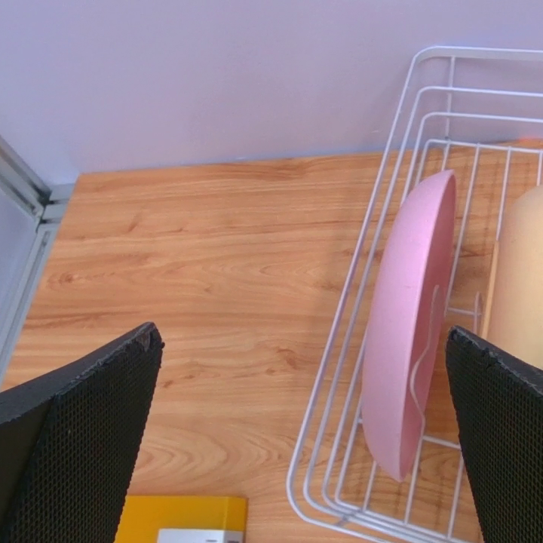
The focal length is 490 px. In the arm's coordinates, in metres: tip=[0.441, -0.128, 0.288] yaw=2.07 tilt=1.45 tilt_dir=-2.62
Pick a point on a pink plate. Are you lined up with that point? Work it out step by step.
Pink plate: pixel (409, 329)
Where the gripper would land if lowered vertically: (363, 490)
Gap right in the image ~ 0.037 m
Gap up in the image ~ 0.038 m
Image right, in the arm's axes = (cos(yaw), sin(yaw)) = (cos(2.07), sin(2.07)) = (-0.479, 0.878)
Image up, in the arm's axes = (-sin(yaw), cos(yaw)) = (-0.878, -0.479)
Move = gap right * image right + gap up * image up = 0.037 * (-0.479, 0.878) + 0.038 * (-0.878, -0.479) = (-0.051, 0.014) m
Goal = tip + move = (0.441, -0.128) + (-0.051, 0.014) = (0.390, -0.114) m
Distance to move = sqrt((-0.051)**2 + 0.014**2) = 0.053 m
Lined up (within 0.02 m)? 0.053 >= 0.02, so no
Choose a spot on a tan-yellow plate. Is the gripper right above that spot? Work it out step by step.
Tan-yellow plate: pixel (529, 277)
Where the gripper would land if lowered vertically: (363, 490)
Gap right in the image ~ 0.094 m
Gap up in the image ~ 0.057 m
Image right, in the arm's axes = (cos(yaw), sin(yaw)) = (cos(2.07), sin(2.07)) = (-0.479, 0.878)
Image up, in the arm's axes = (-sin(yaw), cos(yaw)) = (-0.878, -0.479)
Move = gap right * image right + gap up * image up = 0.094 * (-0.479, 0.878) + 0.057 * (-0.878, -0.479) = (-0.095, 0.055) m
Goal = tip + move = (0.441, -0.128) + (-0.095, 0.055) = (0.346, -0.073) m
Distance to move = sqrt((-0.095)**2 + 0.055**2) = 0.110 m
Lined up (within 0.02 m)? 0.110 >= 0.02, so no
